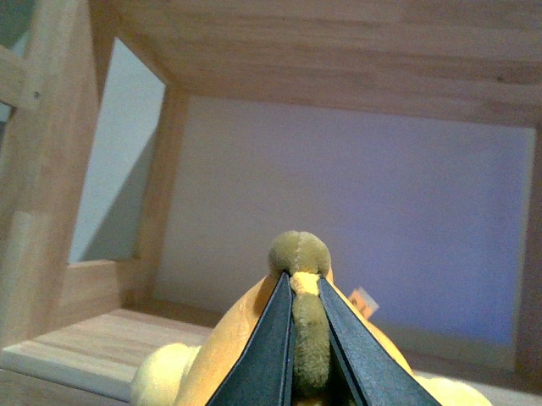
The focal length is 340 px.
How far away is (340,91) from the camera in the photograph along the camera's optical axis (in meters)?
0.515

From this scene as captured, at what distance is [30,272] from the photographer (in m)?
0.331

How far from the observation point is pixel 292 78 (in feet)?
1.638

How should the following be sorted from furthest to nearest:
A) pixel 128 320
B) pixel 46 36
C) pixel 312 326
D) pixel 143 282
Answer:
1. pixel 143 282
2. pixel 128 320
3. pixel 46 36
4. pixel 312 326

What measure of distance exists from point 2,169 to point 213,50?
28.9cm

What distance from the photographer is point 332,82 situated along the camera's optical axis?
1.595 feet

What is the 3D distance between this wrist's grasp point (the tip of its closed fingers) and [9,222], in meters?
0.333

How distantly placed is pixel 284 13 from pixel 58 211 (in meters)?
0.317

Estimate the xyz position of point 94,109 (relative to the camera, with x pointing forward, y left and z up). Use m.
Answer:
(0.386, 0.204, 0.112)

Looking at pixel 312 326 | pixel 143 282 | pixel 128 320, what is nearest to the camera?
pixel 312 326

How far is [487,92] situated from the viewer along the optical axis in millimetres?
429

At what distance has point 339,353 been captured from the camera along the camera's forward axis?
68mm

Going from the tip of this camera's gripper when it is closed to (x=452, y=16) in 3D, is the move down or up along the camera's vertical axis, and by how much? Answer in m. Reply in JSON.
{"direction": "up", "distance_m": 0.196}

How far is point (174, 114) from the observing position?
1.971 ft

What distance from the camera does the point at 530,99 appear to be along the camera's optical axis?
0.425m

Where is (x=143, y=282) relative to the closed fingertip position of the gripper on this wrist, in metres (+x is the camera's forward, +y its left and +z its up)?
(0.468, 0.223, -0.106)

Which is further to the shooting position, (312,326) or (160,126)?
(160,126)

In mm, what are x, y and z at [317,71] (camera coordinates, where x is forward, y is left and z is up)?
(463, -64, 186)

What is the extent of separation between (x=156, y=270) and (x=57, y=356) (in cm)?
29.3

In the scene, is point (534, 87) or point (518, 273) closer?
point (534, 87)

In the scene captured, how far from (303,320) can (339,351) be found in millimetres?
11

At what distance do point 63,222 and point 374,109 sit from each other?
47.8cm

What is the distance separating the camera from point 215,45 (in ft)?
1.449

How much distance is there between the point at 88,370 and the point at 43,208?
16.5 centimetres

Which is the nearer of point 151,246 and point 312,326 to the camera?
point 312,326

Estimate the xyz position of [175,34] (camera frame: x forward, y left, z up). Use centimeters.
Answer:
(43.3, 12.3, 22.3)

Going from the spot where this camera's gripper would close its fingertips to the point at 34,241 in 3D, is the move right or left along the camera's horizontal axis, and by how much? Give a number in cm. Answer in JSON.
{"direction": "left", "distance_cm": 24.2}
